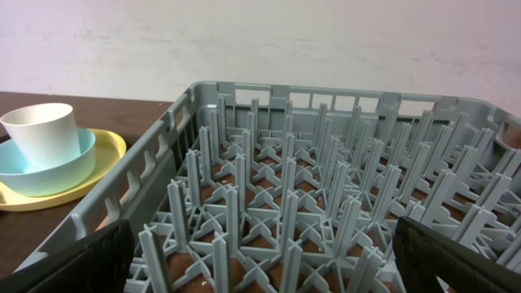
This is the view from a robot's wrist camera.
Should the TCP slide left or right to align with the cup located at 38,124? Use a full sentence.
To line up with the cup located at 38,124, the gripper must shift left.
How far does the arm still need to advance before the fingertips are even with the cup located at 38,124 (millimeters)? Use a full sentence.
Looking down the gripper's axis, the fingertips are behind the cup located at 38,124 by 215 mm.
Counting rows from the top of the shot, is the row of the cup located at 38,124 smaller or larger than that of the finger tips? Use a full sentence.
The row number is smaller for the cup located at 38,124.
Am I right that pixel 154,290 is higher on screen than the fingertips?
No.
